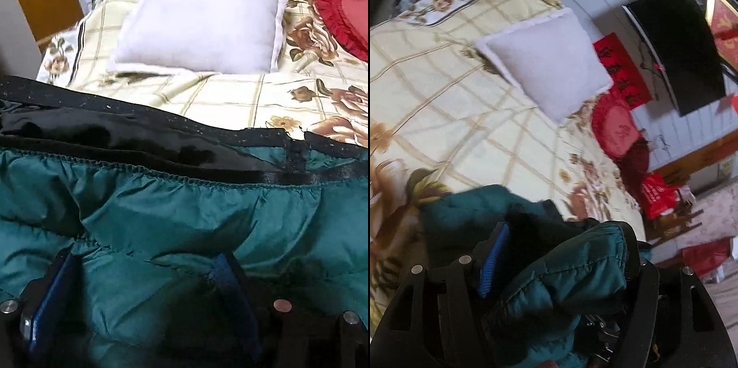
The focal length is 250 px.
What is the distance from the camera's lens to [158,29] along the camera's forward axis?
501 millimetres

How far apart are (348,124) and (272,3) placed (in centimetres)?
37.9

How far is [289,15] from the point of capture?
604 millimetres

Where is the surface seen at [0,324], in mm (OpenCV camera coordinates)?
(-54, 44, 53)

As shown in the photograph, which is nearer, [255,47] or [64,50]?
[255,47]

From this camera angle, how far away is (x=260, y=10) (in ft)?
1.517

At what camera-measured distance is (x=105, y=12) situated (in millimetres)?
608

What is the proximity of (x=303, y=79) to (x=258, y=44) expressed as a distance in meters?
0.140

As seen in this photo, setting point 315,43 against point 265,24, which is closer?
point 265,24

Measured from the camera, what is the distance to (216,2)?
46.5cm

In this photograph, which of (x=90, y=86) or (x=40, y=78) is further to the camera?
(x=40, y=78)

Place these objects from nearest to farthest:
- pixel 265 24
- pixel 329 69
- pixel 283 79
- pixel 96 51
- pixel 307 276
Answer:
pixel 307 276 → pixel 283 79 → pixel 265 24 → pixel 329 69 → pixel 96 51

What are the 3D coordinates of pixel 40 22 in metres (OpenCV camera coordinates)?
(-0.639, -0.788, 0.874)

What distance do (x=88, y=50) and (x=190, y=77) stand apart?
401 millimetres

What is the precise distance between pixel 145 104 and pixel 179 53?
197 mm

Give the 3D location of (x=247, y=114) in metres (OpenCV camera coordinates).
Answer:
(0.095, -0.100, 0.352)

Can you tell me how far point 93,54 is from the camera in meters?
0.656

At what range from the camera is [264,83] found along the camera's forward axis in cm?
42.3

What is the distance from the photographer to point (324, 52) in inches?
23.05

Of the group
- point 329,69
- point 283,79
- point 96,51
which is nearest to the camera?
point 283,79

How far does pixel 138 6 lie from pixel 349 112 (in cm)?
54.4

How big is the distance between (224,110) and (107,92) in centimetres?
28.6

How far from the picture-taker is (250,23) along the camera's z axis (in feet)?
1.521
